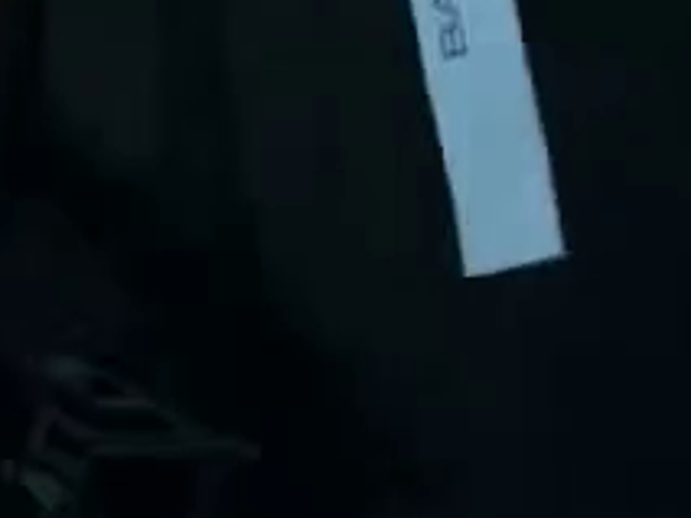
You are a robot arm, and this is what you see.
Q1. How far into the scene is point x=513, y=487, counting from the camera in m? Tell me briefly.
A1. Around 0.142 m.

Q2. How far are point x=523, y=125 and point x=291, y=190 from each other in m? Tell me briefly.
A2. Straight line: 0.035 m.

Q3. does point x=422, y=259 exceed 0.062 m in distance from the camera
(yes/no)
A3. yes

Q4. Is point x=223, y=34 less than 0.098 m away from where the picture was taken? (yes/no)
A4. no

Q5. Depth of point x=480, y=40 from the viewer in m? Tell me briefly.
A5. Maybe 0.143 m.

